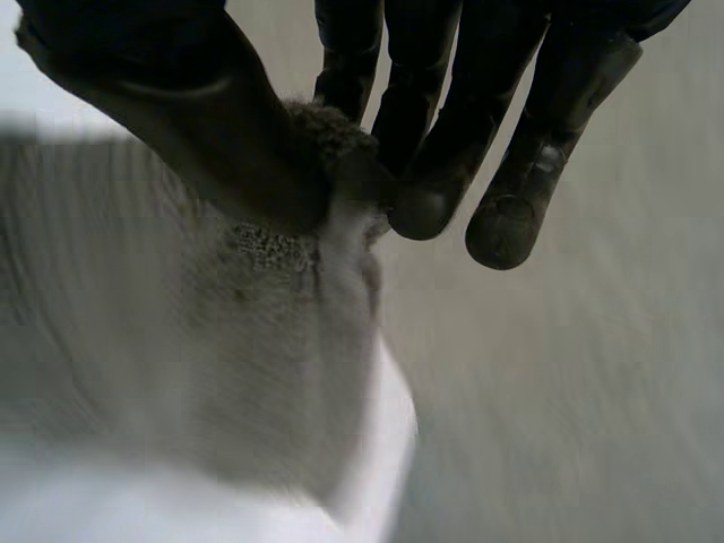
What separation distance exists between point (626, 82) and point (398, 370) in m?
0.45

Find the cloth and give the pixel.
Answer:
[169, 341]

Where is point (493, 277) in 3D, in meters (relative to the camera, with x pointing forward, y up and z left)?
(0.571, -0.013, -0.174)

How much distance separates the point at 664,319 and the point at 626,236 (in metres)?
0.11

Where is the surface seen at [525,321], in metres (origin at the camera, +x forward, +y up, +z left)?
(0.576, -0.070, -0.217)

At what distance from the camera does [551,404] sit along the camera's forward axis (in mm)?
597

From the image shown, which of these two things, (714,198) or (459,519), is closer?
(714,198)

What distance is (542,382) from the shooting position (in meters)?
0.59

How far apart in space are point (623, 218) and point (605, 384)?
21.4cm

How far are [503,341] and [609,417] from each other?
169 millimetres

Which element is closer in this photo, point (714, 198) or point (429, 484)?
point (714, 198)

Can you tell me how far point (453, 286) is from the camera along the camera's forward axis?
0.59 meters

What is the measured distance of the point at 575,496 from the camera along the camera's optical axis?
0.63 m

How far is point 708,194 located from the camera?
0.48m

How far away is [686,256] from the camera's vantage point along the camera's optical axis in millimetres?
501

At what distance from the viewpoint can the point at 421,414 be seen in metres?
0.65

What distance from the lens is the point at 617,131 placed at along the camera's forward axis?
487 millimetres
